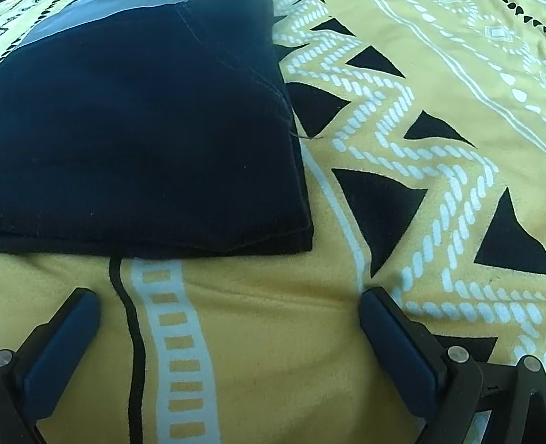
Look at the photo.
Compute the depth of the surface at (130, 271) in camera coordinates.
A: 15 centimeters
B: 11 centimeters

B

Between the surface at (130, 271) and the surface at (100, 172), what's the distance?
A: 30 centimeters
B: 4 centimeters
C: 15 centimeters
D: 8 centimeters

B

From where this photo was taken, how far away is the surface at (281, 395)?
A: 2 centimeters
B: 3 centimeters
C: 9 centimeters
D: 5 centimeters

C

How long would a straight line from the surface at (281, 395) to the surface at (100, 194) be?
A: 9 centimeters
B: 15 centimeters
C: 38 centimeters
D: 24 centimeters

A

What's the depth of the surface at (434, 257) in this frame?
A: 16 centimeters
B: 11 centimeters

B

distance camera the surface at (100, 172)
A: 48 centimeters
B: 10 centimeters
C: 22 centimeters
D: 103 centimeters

B

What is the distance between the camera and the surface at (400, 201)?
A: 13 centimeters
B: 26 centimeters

A

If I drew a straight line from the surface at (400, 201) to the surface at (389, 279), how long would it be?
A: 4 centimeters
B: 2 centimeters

A

